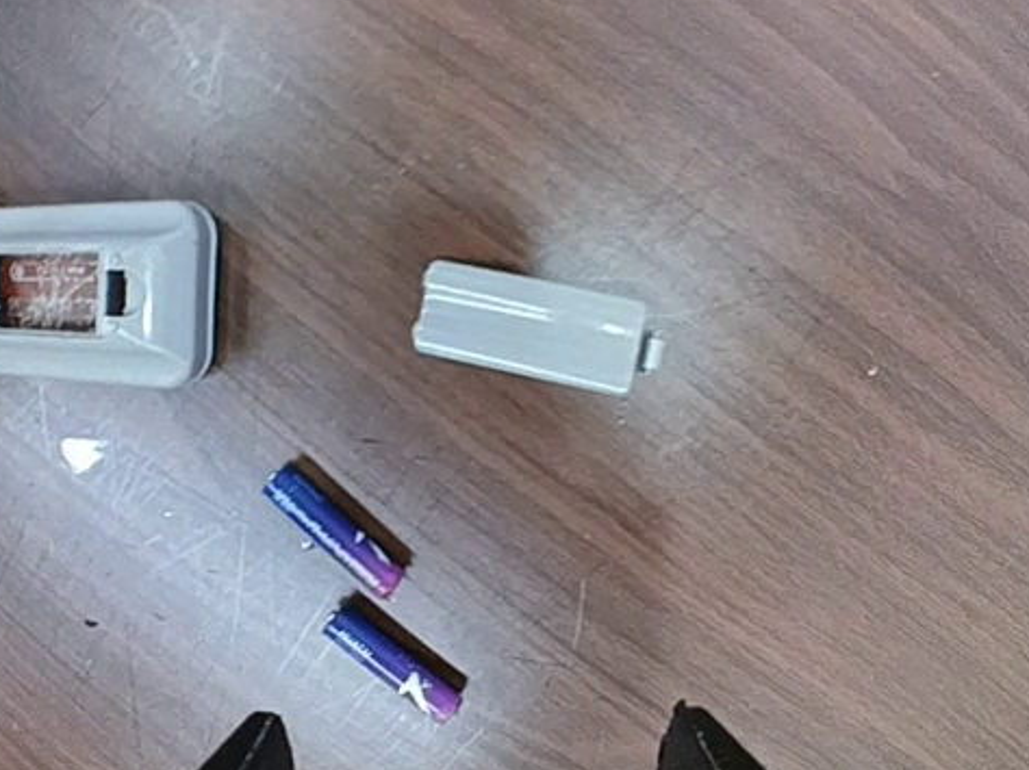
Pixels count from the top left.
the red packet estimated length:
Red packet not visible.
